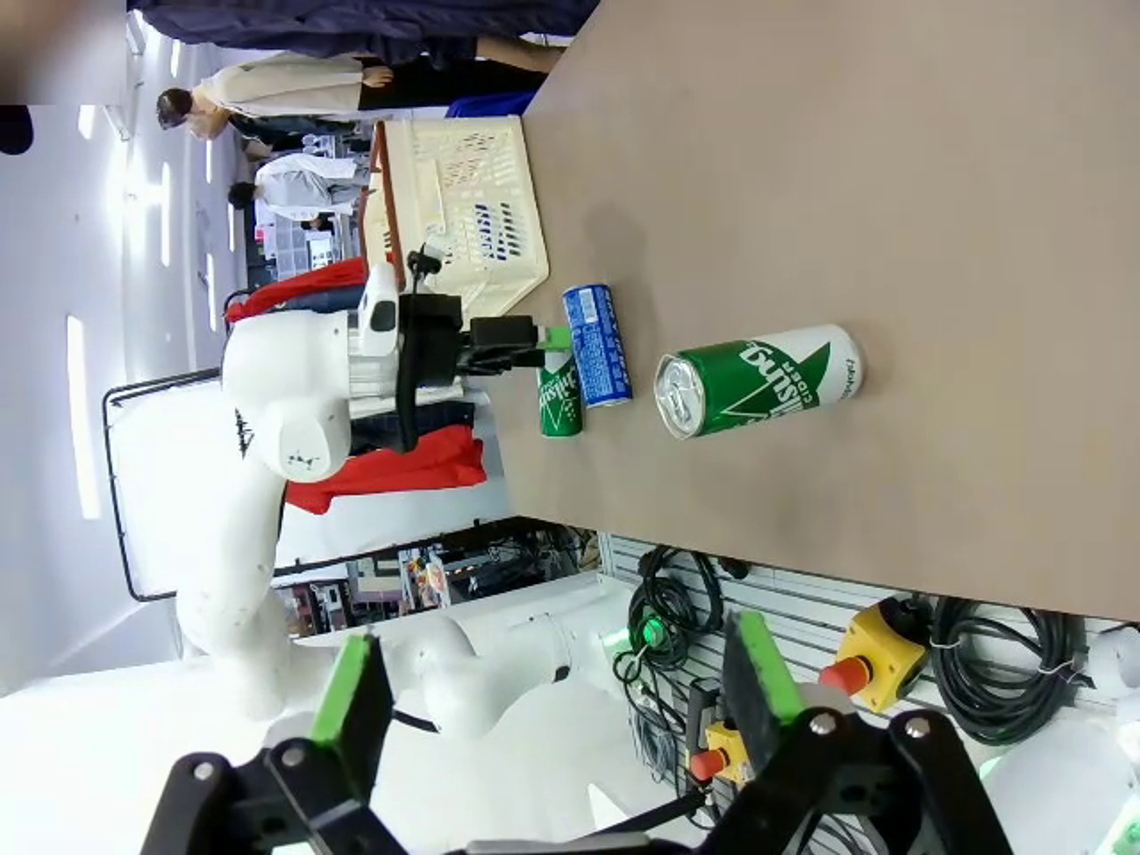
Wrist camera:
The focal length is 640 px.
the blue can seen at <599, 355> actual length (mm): 133
